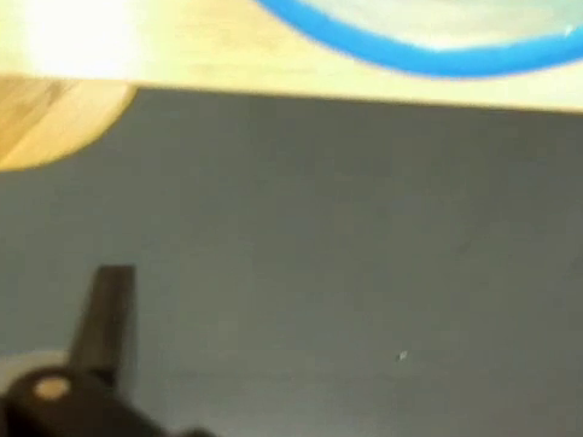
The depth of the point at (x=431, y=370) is 219 cm.
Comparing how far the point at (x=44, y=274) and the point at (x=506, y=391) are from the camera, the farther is the point at (x=506, y=391).
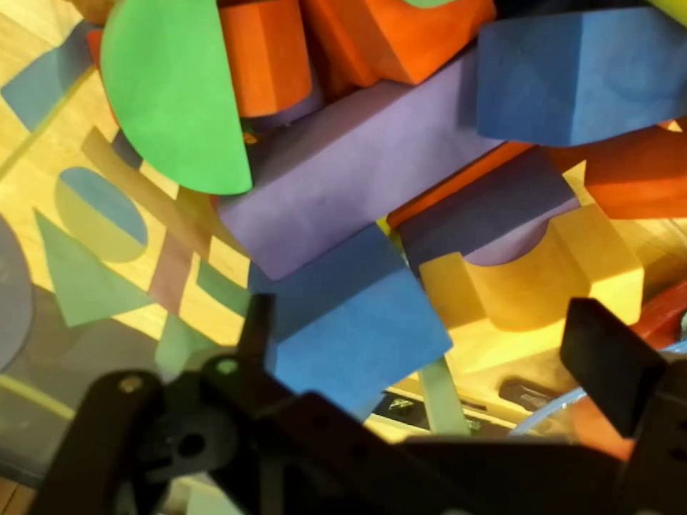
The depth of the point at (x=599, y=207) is 22 cm.
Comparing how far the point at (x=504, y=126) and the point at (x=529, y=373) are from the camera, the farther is the point at (x=529, y=373).
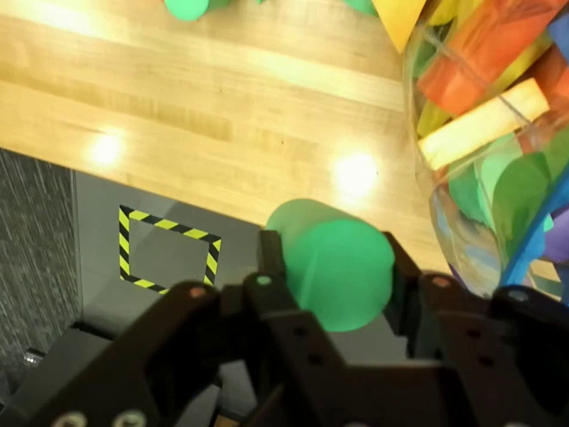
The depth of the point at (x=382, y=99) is 42 cm.
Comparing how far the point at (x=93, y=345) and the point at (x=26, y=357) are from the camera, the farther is the point at (x=26, y=357).
